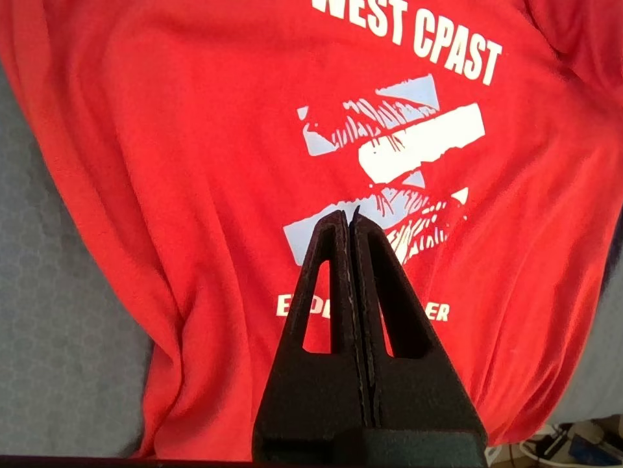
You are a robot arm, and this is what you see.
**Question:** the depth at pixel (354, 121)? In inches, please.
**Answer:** 8.8

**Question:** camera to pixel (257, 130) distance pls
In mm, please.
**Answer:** 201

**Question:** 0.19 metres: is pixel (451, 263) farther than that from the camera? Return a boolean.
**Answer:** true

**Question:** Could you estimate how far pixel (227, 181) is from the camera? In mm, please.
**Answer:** 197

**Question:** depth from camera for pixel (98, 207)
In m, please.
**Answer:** 0.170

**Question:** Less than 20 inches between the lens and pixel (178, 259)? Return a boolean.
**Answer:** true

